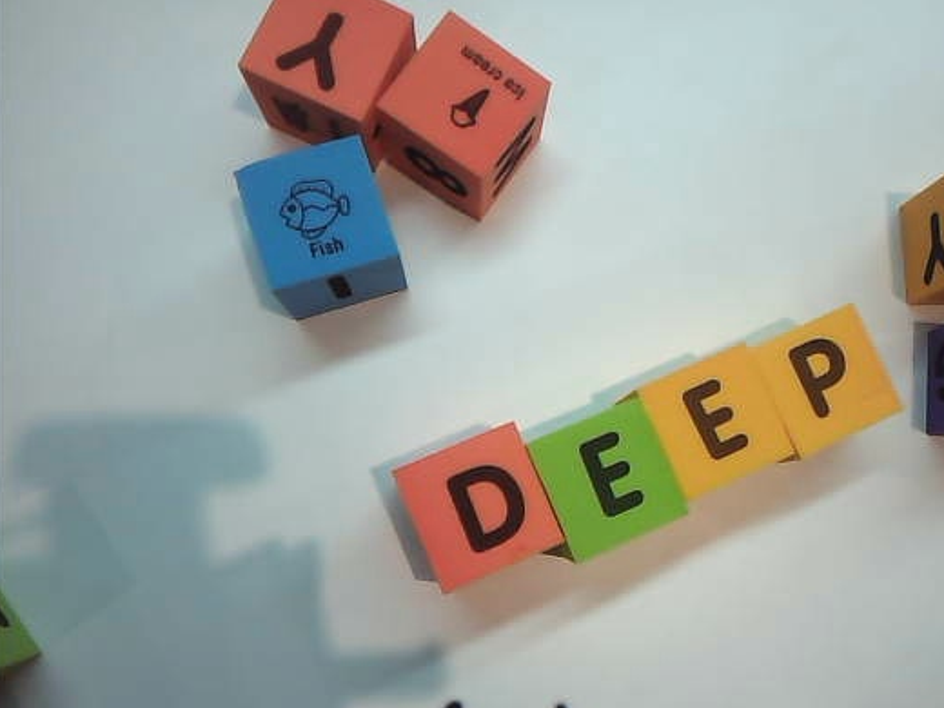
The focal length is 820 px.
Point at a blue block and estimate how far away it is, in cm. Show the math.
Pixel: (314, 209)
Edges: (297, 151), (345, 306)
Size in the image = √((345 − 297)² + (306 − 151)²) = 162 px
Physical size ≈ 6.5 cm
Depth = focal length × physical size ÷ size in the image = 820 × 6.5 ÷ 162 = 32.9 cm
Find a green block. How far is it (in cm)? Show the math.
Pixel: (605, 472)
Edges: (583, 421), (632, 538)
Size in the image = √((632 − 583)² + (538 − 421)²) = 127 px
Physical size ≈ 4.9 cm
Depth = focal length × physical size ÷ size in the image = 820 × 4.9 ÷ 127 = 31.6 cm
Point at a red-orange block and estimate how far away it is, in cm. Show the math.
Pixel: (460, 113)
Edges: (416, 179), (507, 52)
Size in the image = √((507 − 416)² + (179 − 52)²) = 156 px
Physical size ≈ 6.7 cm
Depth = focal length × physical size ÷ size in the image = 820 × 6.7 ÷ 156 = 35.2 cm
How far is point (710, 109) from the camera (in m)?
0.400
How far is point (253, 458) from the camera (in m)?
0.350
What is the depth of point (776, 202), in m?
0.399
